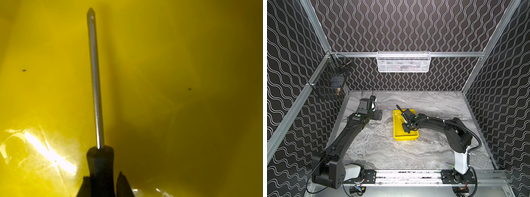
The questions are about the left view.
Distance of the screwdriver at 95,78 from the gripper fingertips?
=> 5.9 cm
